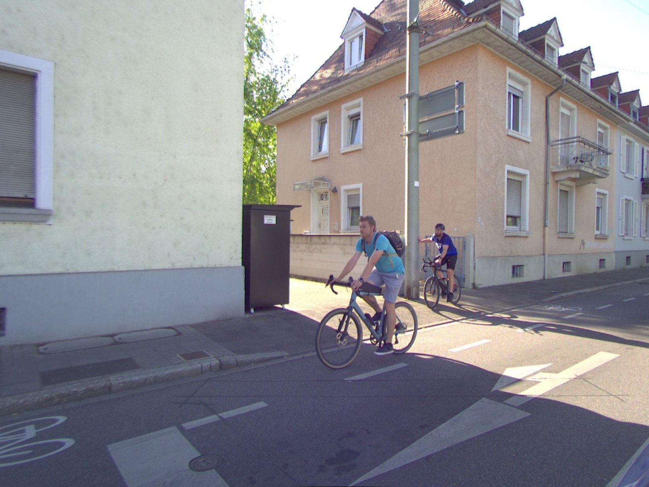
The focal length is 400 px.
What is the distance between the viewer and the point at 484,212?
12144 millimetres

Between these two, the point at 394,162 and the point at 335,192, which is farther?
the point at 335,192

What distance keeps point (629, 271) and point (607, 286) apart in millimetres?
6471

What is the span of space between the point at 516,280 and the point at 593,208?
7540 millimetres

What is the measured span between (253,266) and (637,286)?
13.2m

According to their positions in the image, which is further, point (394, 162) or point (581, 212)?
point (581, 212)

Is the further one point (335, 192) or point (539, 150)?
point (335, 192)

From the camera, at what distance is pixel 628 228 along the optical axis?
69.8ft

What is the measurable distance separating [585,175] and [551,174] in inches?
104

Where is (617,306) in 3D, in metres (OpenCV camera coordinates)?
(6.94, 1.43, 9.23)

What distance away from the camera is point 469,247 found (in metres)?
11.8

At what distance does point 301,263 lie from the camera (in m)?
13.2

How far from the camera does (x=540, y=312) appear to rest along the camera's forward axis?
27.6ft

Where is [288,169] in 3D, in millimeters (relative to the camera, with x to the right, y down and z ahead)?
(-1776, -3534, 20198)

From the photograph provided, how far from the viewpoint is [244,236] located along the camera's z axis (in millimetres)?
7710

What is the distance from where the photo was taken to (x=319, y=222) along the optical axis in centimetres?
1867

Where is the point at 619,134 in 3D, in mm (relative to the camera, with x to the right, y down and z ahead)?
(14883, -5299, 19608)

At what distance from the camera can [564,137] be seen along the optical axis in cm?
1464

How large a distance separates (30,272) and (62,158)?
152 centimetres

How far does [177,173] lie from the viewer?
6.62 m

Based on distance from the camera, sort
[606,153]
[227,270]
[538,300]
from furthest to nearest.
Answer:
[606,153] → [538,300] → [227,270]

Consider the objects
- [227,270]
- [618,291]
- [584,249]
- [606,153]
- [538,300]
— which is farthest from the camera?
[606,153]

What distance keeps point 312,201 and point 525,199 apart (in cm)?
904
